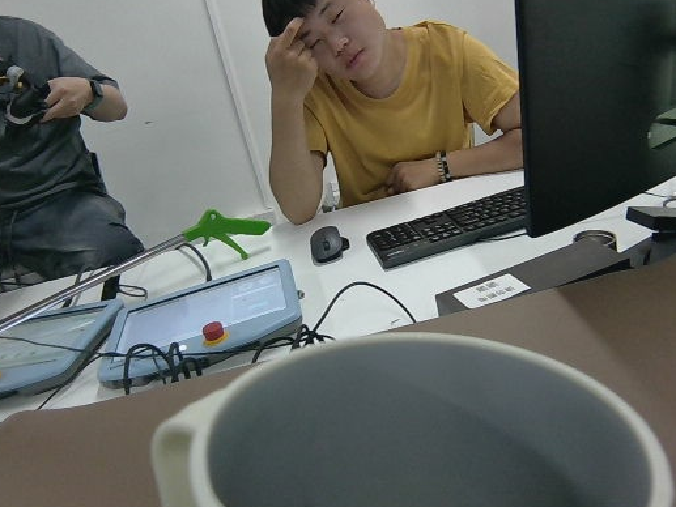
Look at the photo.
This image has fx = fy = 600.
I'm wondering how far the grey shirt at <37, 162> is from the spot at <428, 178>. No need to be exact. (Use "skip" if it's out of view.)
Somewhere around 1001 millimeters.
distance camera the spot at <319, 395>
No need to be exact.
I'd say 148 millimeters.
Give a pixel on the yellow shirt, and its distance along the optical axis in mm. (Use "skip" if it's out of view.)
<390, 133>, 1319 millimeters
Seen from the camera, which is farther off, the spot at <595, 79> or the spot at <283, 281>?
Looks like the spot at <283, 281>.
